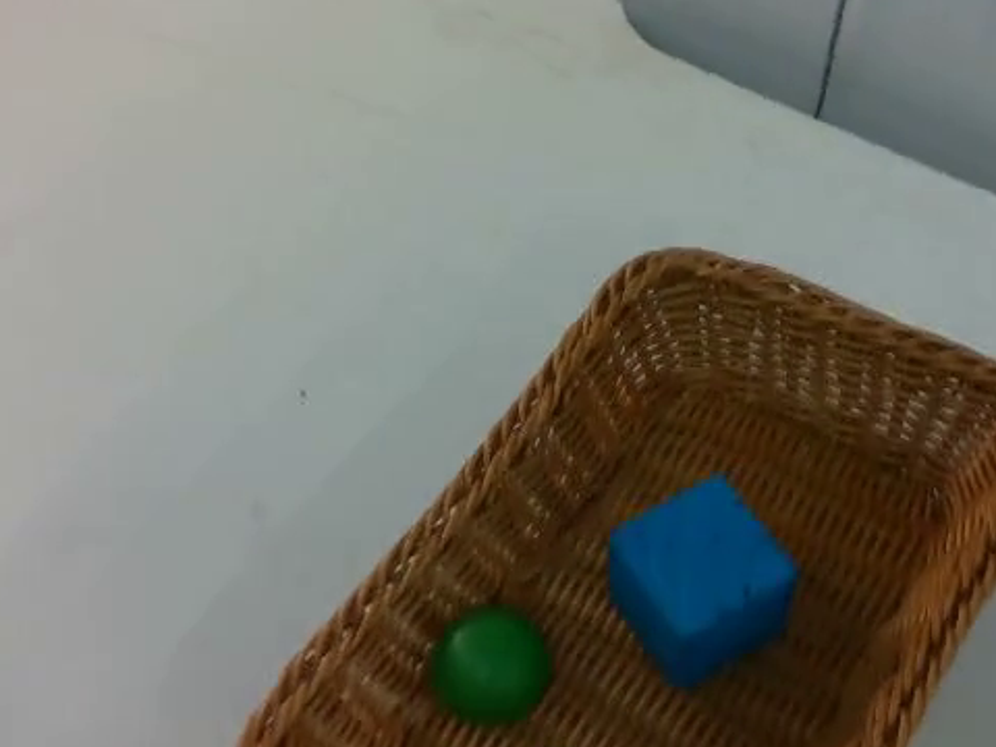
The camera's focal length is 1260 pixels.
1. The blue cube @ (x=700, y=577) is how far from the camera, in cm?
44.5cm
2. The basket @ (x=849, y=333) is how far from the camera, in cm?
50.9cm
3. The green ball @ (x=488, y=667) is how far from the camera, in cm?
45.2cm
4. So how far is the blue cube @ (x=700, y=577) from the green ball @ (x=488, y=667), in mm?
82mm
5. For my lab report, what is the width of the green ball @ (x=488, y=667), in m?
0.043m
